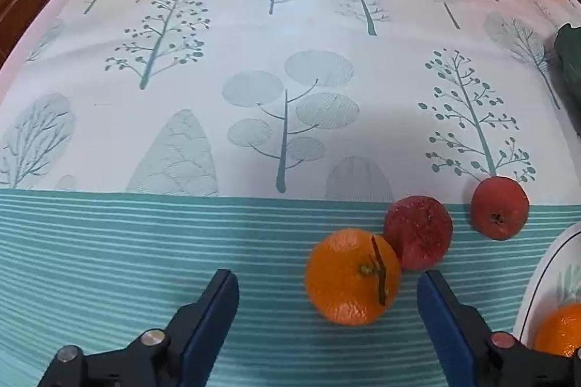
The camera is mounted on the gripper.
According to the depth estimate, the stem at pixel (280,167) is 16.6 centimetres from the camera.
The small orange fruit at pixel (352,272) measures 3.7 centimetres across.
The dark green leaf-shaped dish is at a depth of 23.4 centimetres.
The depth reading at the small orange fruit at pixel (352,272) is 11.5 centimetres.
